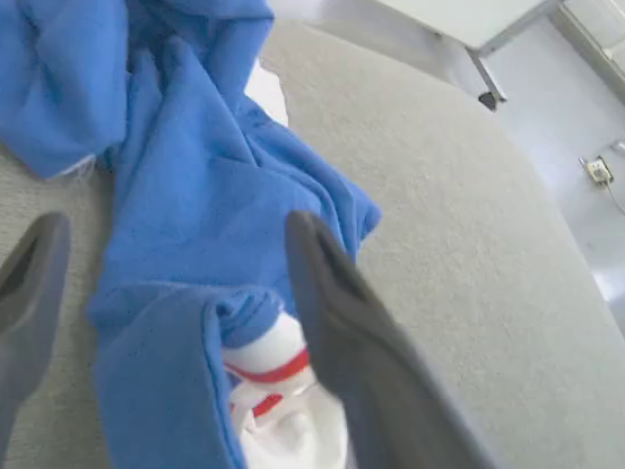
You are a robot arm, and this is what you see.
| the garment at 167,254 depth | 204 mm |
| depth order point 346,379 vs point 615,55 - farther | point 615,55 |
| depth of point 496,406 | 389 mm |
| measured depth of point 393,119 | 487 mm |
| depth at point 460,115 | 619 mm |
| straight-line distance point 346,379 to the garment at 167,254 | 134 mm |
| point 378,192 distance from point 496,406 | 150 mm |
